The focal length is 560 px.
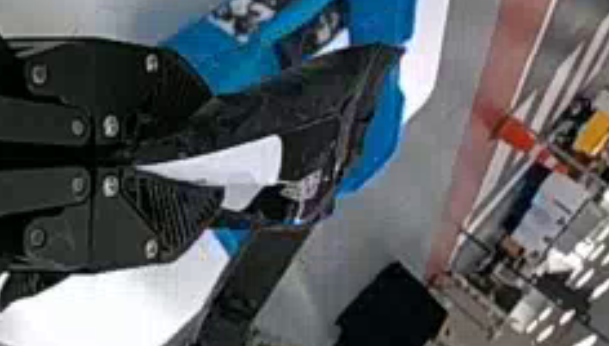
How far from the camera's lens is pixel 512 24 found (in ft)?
11.21

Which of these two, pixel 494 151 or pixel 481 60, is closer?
pixel 481 60

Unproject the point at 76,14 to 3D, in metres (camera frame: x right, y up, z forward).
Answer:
(-0.132, 0.094, 0.349)

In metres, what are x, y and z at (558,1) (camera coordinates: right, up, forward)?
(1.865, 1.268, 3.832)

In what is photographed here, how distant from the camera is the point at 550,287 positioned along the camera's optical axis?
8.16 meters

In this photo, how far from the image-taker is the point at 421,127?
3.41m

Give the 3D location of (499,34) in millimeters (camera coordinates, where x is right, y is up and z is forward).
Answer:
(1225, 872, 3348)

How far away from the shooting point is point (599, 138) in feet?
26.21

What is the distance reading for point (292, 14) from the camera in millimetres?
378

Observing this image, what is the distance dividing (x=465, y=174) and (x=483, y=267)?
14.011 feet

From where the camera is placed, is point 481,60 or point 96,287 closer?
point 96,287

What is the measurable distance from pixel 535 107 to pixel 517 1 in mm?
2742

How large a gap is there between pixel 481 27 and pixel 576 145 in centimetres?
602.1

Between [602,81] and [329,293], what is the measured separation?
6.63m

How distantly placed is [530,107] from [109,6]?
18.505 ft

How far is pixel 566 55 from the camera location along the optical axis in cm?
512.4

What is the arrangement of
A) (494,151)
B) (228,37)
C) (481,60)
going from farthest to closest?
(494,151) > (481,60) > (228,37)

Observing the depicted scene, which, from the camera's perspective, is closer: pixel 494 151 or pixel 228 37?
pixel 228 37

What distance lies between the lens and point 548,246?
8787mm

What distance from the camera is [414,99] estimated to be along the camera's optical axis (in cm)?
81.4

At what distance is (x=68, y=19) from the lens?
34.8 centimetres

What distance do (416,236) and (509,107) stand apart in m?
1.48

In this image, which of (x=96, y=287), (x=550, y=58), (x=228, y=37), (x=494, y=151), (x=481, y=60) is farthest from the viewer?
(x=494, y=151)
